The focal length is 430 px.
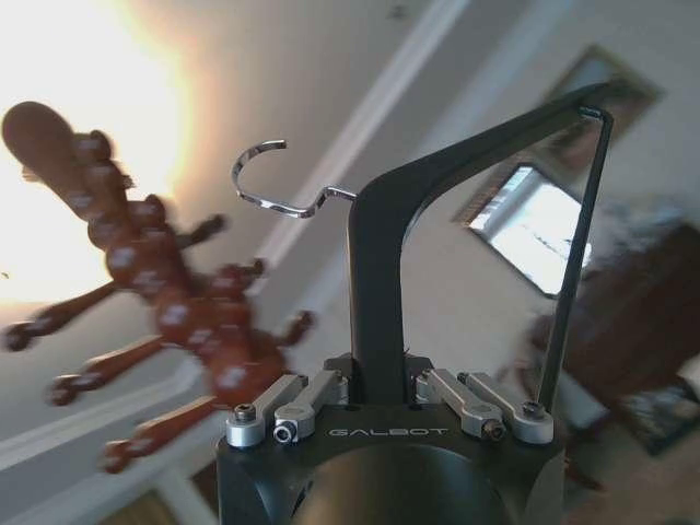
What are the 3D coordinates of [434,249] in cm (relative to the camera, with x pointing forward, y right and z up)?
(318.2, 60.8, 13.6)

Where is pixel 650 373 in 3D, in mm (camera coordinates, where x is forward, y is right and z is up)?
(2297, 1601, -566)

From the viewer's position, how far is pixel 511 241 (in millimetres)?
2915

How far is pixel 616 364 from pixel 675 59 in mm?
1703

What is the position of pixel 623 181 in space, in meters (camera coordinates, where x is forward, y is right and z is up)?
(2.552, 1.621, 0.521)

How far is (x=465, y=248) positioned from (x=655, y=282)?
3.788 ft

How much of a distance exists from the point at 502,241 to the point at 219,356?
2.783m

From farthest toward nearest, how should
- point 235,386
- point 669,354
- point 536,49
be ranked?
point 536,49 > point 669,354 > point 235,386

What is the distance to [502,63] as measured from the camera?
2787 millimetres

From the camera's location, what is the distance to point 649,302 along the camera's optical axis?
2320 millimetres

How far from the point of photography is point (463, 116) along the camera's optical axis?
2.951 meters

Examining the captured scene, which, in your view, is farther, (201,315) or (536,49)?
(536,49)

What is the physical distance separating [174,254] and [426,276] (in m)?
2.874

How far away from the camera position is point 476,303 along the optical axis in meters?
3.060

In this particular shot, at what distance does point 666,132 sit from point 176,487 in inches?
170.27

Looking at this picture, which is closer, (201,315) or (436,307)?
(201,315)

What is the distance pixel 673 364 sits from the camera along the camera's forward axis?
229.4 cm

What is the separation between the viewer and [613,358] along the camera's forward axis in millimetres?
2360

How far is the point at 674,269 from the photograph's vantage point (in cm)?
228.3

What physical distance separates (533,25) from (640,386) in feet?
7.358

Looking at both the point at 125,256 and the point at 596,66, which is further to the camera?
the point at 596,66

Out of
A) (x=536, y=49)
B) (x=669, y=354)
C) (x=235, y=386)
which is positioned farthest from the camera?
(x=536, y=49)

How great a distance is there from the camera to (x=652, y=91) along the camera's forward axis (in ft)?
7.944
